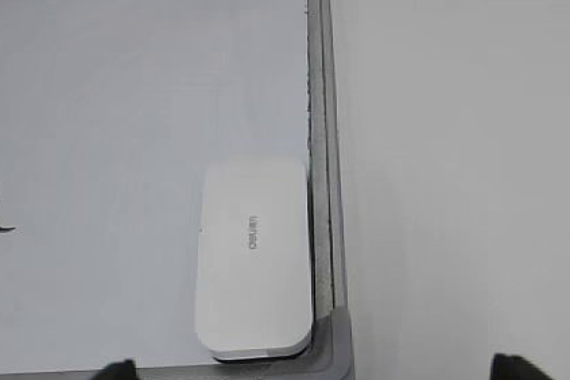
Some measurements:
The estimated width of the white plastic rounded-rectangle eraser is 6.0 centimetres.
